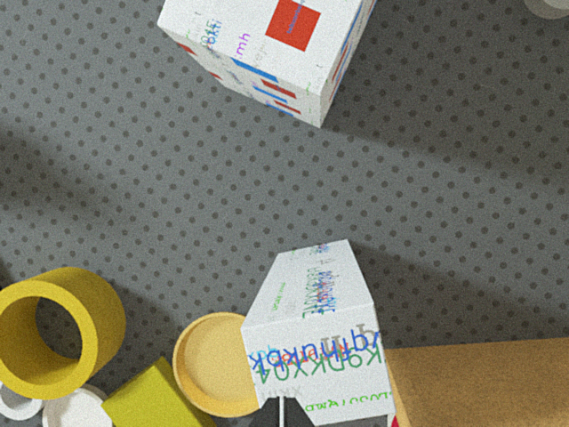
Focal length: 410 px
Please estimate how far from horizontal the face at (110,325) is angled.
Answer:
90 deg.
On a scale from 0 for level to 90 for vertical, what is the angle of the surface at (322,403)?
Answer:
0 deg.
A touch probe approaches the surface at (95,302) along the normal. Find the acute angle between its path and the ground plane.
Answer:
0 deg.
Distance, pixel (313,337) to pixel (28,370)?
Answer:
297 mm.
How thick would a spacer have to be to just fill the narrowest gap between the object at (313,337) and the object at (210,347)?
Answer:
26 mm.
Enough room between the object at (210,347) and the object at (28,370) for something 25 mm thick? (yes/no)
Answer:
Yes.
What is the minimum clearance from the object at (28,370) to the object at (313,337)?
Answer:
152 mm.
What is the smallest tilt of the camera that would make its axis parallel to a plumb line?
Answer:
8 deg.
